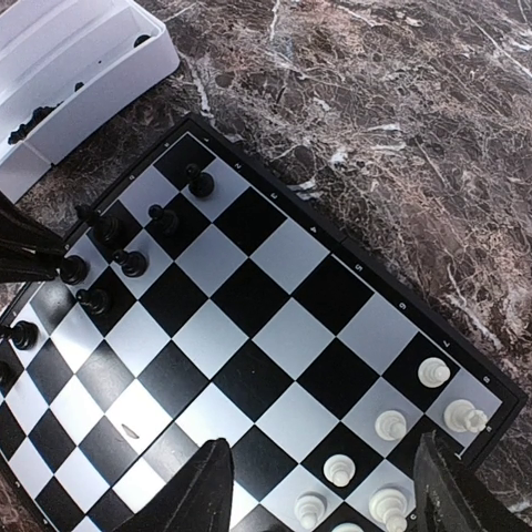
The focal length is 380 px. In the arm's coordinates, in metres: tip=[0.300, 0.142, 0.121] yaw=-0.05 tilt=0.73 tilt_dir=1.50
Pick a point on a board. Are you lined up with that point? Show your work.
Board: pixel (262, 335)
Where the gripper would land if it went straight down: (320, 419)
Offset right in the picture ~ -0.030 m
Offset up in the picture ~ 0.045 m
Picture right, in the arm's axes = (cos(yaw), sin(yaw)) = (cos(-0.05), sin(-0.05)) = (0.999, -0.050)
Picture up, in the arm's axes = (-sin(yaw), cos(yaw)) = (0.050, 0.999)
Move = offset right * picture right + offset up * picture up = -0.030 * (0.999, -0.050) + 0.045 * (0.050, 0.999) = (-0.028, 0.046) m
Goal = tip + move = (0.300, 0.142) + (-0.028, 0.046) = (0.272, 0.188) m
Length of the move = sqrt((-0.028)**2 + 0.046**2) = 0.054 m
Lined up (within 0.02 m)? 0.054 >= 0.02, so no
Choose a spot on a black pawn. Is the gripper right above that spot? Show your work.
Black pawn: pixel (131, 261)
Where the gripper would land if it went straight down: (320, 419)
Offset right in the picture ~ -0.108 m
Offset up in the picture ~ 0.084 m
Picture right, in the arm's axes = (cos(yaw), sin(yaw)) = (cos(-0.05), sin(-0.05)) = (0.999, -0.050)
Picture up, in the arm's axes = (-sin(yaw), cos(yaw)) = (0.050, 0.999)
Move = offset right * picture right + offset up * picture up = -0.108 * (0.999, -0.050) + 0.084 * (0.050, 0.999) = (-0.104, 0.089) m
Goal = tip + move = (0.300, 0.142) + (-0.104, 0.089) = (0.196, 0.231) m
Length of the move = sqrt((-0.104)**2 + 0.089**2) = 0.137 m
Lined up (within 0.02 m)? 0.137 >= 0.02, so no
